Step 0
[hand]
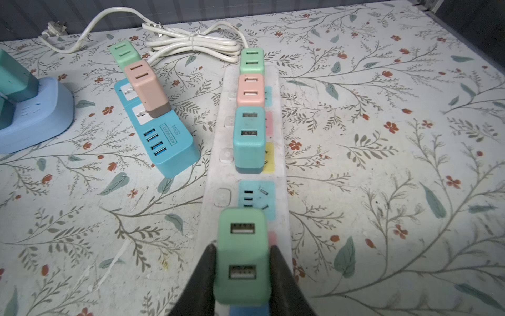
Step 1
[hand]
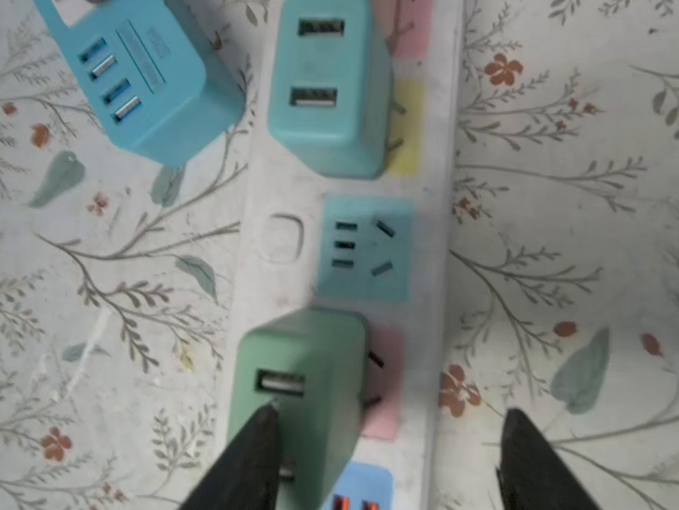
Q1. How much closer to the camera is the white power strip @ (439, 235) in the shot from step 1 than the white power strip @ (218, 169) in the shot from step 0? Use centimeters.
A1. 3.5cm.

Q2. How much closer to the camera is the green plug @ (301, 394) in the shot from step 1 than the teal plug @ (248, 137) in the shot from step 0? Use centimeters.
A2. 4.1cm.

